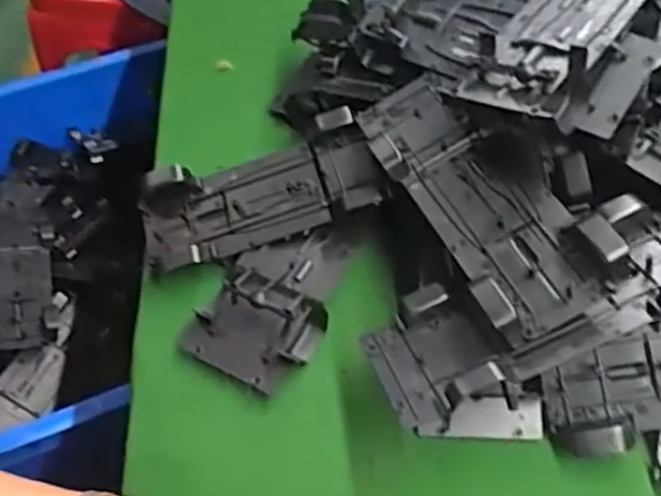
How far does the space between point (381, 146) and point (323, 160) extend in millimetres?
54

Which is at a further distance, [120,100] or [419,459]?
[120,100]

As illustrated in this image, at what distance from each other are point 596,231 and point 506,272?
2.08 inches

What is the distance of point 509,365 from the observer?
0.365m

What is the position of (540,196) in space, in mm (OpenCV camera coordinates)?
(124, -30, 398)

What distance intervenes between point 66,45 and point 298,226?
1.020 meters

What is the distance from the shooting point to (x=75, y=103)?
92.1 centimetres

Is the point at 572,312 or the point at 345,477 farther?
the point at 345,477

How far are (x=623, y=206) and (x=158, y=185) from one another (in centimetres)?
30.8

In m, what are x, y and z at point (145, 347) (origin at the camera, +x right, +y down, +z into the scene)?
(-0.121, 0.065, 0.442)

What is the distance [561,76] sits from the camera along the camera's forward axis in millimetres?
387

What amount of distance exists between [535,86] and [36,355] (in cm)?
62.8

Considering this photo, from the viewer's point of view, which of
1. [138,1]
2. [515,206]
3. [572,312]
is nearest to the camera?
[572,312]

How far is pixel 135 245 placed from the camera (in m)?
0.772

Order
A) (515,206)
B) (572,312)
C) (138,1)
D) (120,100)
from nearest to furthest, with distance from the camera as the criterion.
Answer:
(572,312) < (515,206) < (120,100) < (138,1)

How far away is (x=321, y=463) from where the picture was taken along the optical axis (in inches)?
16.76

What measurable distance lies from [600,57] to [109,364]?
609mm

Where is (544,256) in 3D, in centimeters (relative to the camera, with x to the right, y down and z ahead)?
(12.1, 0.5, 38.1)

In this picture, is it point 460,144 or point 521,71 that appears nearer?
point 521,71

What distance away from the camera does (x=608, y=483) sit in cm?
36.8

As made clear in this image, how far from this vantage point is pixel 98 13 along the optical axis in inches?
48.10

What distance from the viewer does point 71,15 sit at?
125.1 centimetres

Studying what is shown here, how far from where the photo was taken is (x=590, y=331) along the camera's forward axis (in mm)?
364
